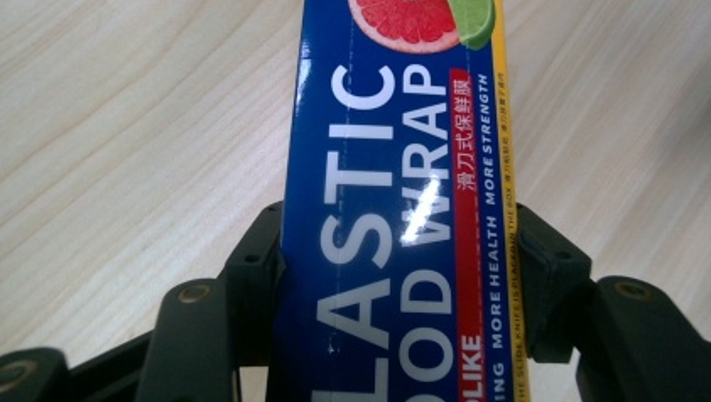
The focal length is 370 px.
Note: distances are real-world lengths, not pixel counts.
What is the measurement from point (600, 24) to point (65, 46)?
0.907 ft

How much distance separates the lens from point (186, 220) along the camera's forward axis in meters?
0.162

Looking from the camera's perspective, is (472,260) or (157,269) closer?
(472,260)

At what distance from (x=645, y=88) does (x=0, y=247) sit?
33.2cm

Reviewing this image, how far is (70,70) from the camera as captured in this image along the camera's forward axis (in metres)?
0.158

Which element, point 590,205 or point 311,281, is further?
point 590,205

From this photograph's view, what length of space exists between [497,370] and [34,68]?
206mm

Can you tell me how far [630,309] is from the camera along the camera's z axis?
0.205 ft

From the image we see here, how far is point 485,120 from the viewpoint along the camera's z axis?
0.299 ft

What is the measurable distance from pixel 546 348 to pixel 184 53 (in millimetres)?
180

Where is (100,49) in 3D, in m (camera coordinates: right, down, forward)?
(-0.113, -0.067, 0.161)

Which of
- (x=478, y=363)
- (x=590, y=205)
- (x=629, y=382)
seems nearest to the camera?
(x=629, y=382)

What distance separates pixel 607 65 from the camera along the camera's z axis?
0.210 m

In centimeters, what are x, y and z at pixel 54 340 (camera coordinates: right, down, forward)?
(-12.2, 5.7, 14.8)

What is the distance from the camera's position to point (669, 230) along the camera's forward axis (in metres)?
0.208

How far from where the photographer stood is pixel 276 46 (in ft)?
0.578

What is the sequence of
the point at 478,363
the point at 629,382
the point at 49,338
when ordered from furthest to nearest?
1. the point at 49,338
2. the point at 478,363
3. the point at 629,382

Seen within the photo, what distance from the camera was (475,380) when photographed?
0.245ft

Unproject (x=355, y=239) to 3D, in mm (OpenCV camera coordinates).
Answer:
(0, 8, 82)

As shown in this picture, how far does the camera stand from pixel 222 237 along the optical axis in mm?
164

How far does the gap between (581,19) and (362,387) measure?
0.235 metres
